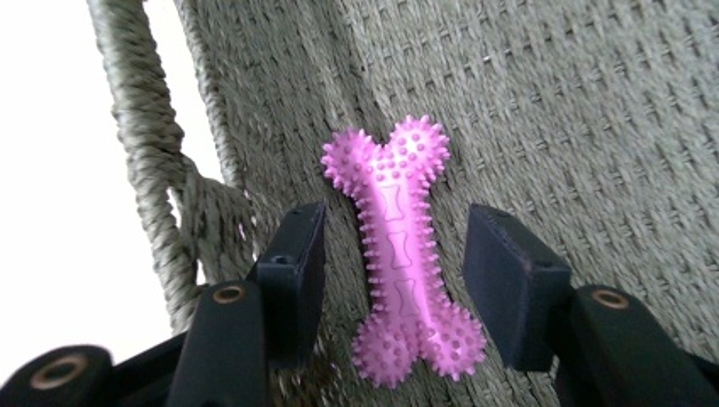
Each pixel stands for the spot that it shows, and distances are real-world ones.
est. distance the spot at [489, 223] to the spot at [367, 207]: 0.08 meters.
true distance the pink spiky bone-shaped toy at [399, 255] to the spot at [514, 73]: 0.11 meters.
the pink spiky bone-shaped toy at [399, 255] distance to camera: 0.16 meters.
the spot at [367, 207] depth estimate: 0.17 meters.
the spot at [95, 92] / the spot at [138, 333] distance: 0.15 meters.
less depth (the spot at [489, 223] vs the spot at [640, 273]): The spot at [489, 223].
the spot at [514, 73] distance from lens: 0.18 meters.
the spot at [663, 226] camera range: 0.17 meters.
